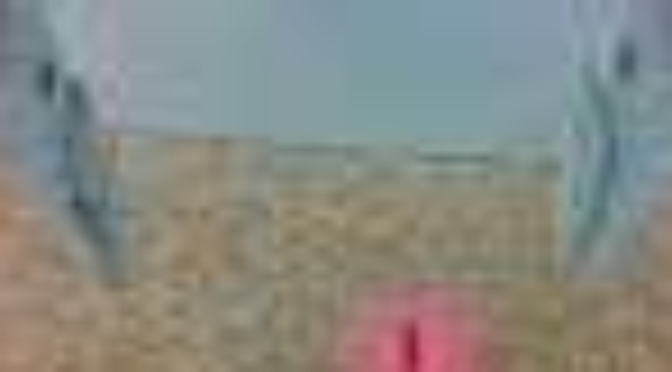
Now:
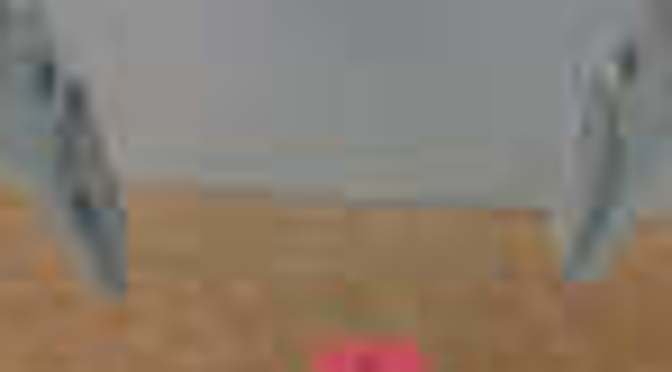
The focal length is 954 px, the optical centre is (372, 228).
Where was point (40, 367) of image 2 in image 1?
[42, 328]
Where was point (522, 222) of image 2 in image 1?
[559, 178]
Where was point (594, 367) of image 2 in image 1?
[646, 334]
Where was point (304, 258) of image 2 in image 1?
[327, 213]
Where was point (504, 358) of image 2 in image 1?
[549, 323]
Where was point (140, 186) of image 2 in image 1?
[144, 132]
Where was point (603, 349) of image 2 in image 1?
[655, 314]
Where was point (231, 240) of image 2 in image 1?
[247, 192]
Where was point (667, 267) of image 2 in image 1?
out of view
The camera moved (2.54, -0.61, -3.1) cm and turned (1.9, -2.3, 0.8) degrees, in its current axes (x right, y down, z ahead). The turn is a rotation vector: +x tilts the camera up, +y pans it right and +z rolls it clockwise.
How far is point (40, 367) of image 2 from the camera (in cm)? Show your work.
Match in image 1: (42, 328)
Lens distortion: small
With the camera's turn undone = (42, 328) rotated by (-1.9, 2.3, -0.8) degrees = (85, 363)
Parallax in x = 85 - 40 = 45 px
Pixels from centre = 85 - 372 = -287 px
Depth = (focal length * move right - pixels from centre * move ahead) / parallax = (954 * 2.54 - (-287) * (-3.1)) / 45 = (2423.16 - 889.7) / 45 = 1533.46 / 45 = 34.1 cm
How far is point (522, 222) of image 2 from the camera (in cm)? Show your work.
Match in image 1: (559, 178)
Lens distortion: small
With the camera's turn undone = (559, 178) rotated by (-1.9, 2.3, -0.8) degrees = (598, 206)
Parallax in x = 598 - 522 = 76 px
Pixels from centre = 598 - 372 = 226 px
Depth = (focal length * move right - pixels from centre * move ahead) / parallax = (954 * 2.54 - 226 * (-3.1)) / 76 = (2423.16 - (-700.6)) / 76 = 3123.76 / 76 = 41.1 cm
